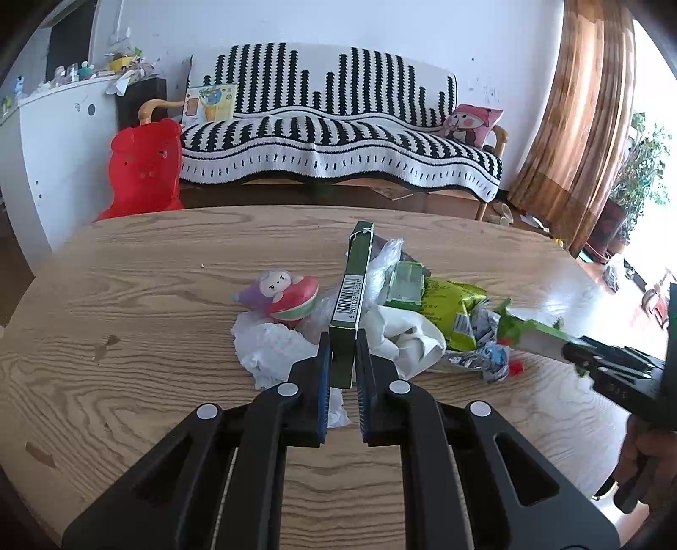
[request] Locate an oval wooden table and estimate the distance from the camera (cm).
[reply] (169,271), 28.2 centimetres
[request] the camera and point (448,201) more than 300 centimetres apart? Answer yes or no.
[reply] no
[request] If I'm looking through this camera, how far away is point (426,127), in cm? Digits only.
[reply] 127.6
